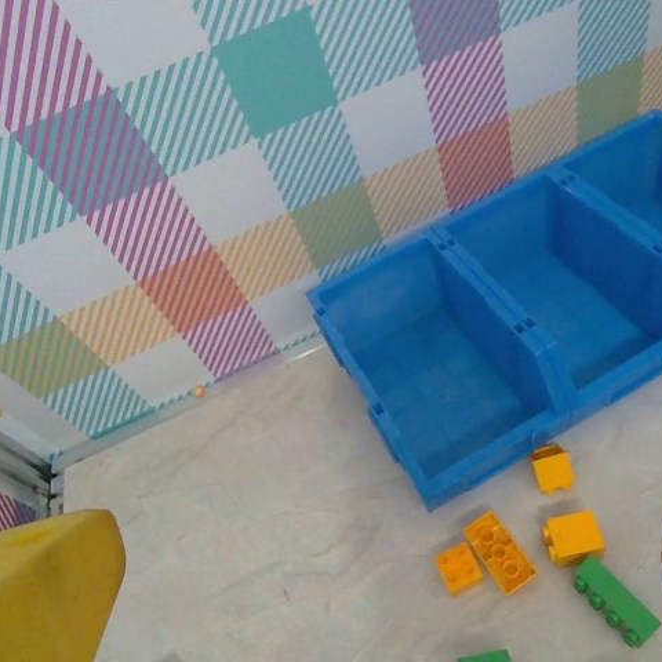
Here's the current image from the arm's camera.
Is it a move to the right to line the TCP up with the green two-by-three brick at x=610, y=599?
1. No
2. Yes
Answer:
2
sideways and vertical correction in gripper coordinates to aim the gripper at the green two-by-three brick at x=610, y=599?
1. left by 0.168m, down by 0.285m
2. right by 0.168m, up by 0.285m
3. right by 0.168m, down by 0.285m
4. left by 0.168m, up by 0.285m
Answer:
3
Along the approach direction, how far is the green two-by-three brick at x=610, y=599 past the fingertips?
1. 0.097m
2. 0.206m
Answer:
2
